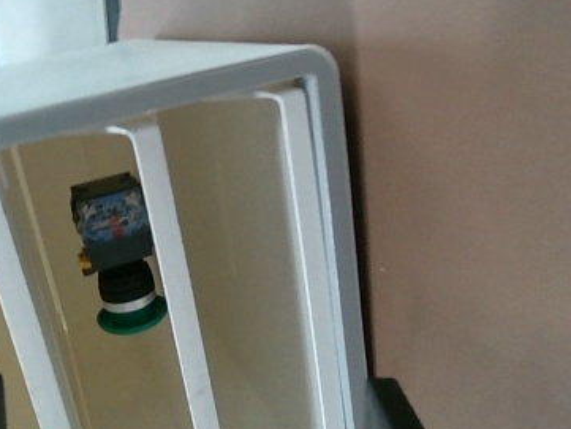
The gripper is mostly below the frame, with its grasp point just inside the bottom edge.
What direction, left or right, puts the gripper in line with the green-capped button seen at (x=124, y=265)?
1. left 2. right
1.
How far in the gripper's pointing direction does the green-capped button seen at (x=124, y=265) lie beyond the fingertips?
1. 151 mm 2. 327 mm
1.
